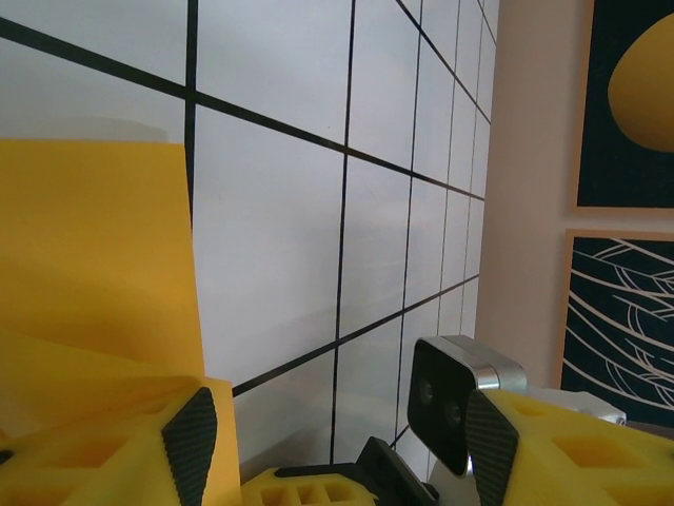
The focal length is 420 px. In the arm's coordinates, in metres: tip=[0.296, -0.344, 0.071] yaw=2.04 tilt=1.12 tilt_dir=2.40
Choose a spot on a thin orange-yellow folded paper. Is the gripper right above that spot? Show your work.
Thin orange-yellow folded paper: at (85, 242)
Spot straight below the gripper: (165, 361)
Offset right in the image ~ -0.022 m
Offset up in the image ~ 0.037 m
Image right, in the arm's axes = (cos(yaw), sin(yaw)) = (cos(2.04), sin(2.04)) = (-0.452, 0.892)
Image up, in the arm's axes = (-sin(yaw), cos(yaw)) = (-0.892, -0.452)
Move = offset right * image right + offset up * image up = -0.022 * (-0.452, 0.892) + 0.037 * (-0.892, -0.452) = (-0.023, -0.036) m
Target = tip + move = (0.296, -0.344) + (-0.023, -0.036) = (0.273, -0.380) m
Length of the move = sqrt((-0.023)**2 + (-0.036)**2) = 0.043 m
Lined up (within 0.02 m)? 0.043 >= 0.02, so no
